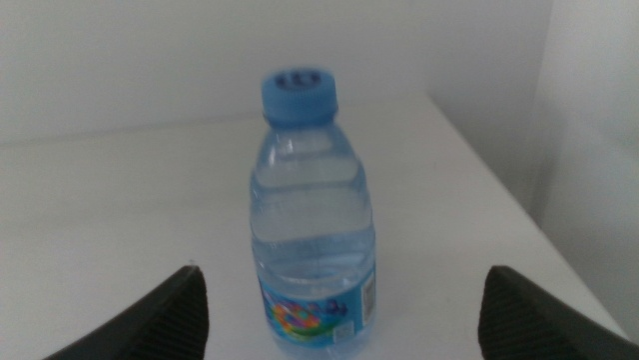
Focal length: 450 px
the blue cap located at (298, 89) grip opening: 28 mm.
more remote of the blue cap located at (298, 89) and the bottle located at (312, 213): The bottle.
real distance the blue cap located at (298, 89) to the bottle located at (312, 213): 59 mm.
